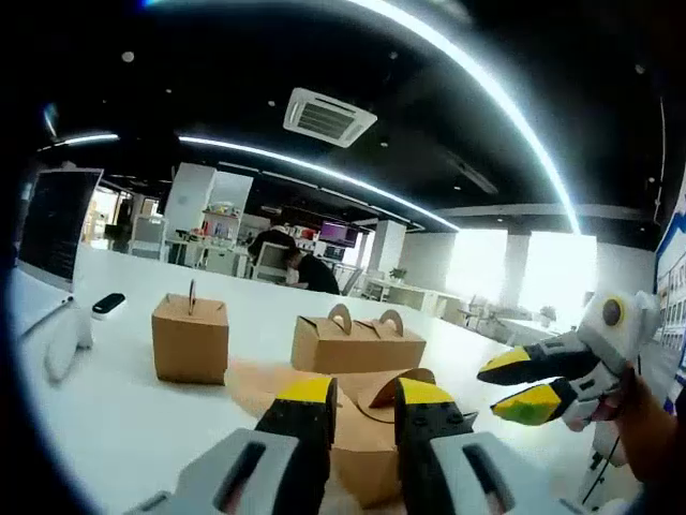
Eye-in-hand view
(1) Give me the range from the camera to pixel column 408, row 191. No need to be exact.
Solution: The depth is 414 centimetres.
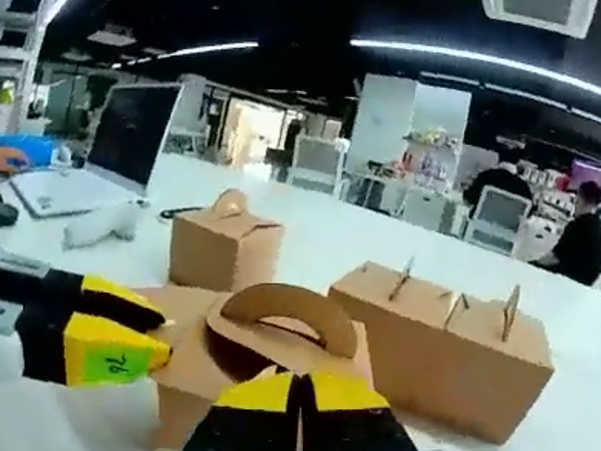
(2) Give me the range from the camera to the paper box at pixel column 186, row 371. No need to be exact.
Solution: The depth is 13 centimetres.
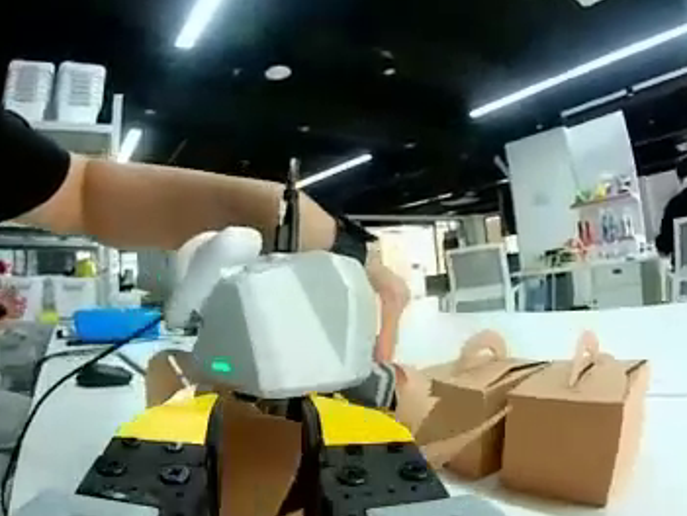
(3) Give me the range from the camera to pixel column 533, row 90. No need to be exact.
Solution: The depth is 363 centimetres.
